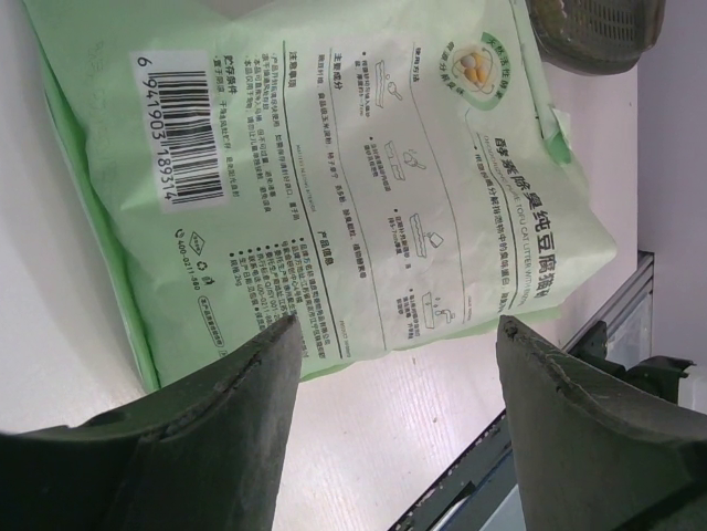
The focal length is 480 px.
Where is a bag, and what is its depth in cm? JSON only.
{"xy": [327, 174], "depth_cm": 26.1}
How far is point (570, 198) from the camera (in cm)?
32.3
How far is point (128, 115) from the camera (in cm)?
20.8
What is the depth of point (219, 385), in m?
0.09
